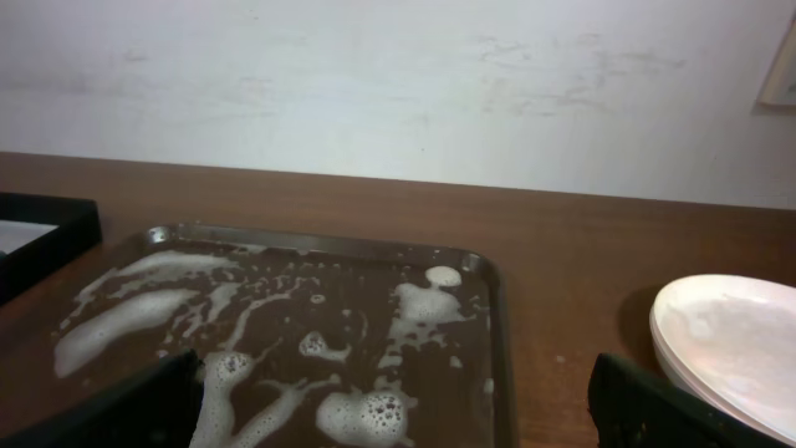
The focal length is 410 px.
Only counting the approach direction, the white foam at (x=142, y=312) is forward of the fingertip plane by 22.0 centimeters.
The TCP must translate sideways to align with the white foam at (x=142, y=312), by 22.8 centimeters left.
